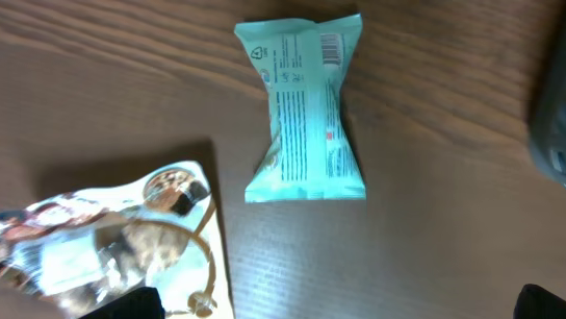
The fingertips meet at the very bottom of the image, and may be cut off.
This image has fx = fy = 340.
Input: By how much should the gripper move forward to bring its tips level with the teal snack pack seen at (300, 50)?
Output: About 16 centimeters.
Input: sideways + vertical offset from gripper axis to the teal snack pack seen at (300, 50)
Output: Left 1 centimeter and up 6 centimeters.
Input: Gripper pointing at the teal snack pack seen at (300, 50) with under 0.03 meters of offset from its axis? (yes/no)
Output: No.
